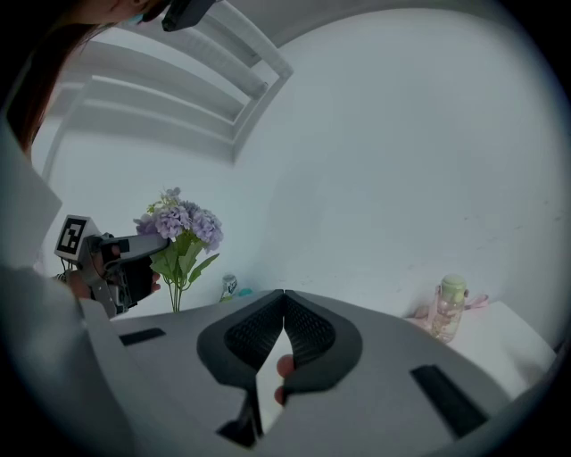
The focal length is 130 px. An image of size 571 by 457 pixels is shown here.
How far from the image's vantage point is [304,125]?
1.703 ft

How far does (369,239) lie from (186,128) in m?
1.029

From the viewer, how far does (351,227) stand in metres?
0.439

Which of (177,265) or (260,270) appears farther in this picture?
(260,270)

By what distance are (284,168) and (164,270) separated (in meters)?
0.565

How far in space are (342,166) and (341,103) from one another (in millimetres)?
289

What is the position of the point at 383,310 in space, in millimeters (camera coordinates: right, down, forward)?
(345, 303, 374)

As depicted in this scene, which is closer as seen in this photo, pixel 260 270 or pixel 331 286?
pixel 331 286

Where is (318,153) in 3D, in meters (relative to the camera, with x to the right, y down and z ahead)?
(0.126, -0.288, 0.494)

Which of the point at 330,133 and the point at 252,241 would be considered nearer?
the point at 330,133

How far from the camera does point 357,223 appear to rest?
429mm

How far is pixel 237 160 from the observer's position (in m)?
0.771

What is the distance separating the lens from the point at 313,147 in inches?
19.79

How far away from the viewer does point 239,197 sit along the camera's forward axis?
75.8 cm

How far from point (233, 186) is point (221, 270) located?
0.491 metres

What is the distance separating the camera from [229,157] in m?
0.786

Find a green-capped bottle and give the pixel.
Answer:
(450,307)

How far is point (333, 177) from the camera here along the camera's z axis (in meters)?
0.468
